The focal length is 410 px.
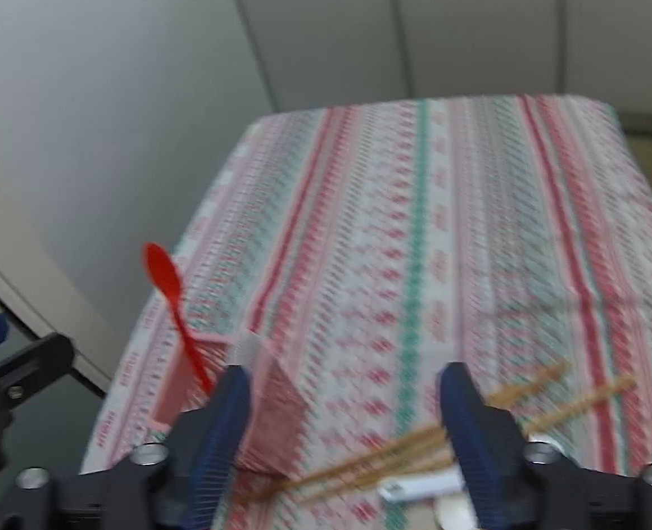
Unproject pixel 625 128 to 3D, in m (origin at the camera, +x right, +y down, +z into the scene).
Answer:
(0.859, -0.395, 0.941)

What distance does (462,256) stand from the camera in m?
0.408

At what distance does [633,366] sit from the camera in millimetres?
276

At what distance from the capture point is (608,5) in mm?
727

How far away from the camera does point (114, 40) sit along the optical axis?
1.938ft

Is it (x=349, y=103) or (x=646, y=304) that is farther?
(x=349, y=103)

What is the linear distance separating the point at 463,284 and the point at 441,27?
0.814 m

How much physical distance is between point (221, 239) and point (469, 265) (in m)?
0.301

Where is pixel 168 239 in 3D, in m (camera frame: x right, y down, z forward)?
(-0.313, -0.049, 0.792)

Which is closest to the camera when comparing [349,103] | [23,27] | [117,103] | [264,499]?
[264,499]

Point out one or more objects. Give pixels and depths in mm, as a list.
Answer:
- scattered chopsticks (399, 449): 296 mm

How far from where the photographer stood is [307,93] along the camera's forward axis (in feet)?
3.612

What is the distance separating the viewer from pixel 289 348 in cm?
38.3

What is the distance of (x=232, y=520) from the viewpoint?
28.4 cm

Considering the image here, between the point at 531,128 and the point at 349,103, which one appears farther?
the point at 349,103

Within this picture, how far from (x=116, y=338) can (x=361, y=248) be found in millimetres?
359

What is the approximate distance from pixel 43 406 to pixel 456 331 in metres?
0.491

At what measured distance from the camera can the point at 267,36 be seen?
3.224 feet
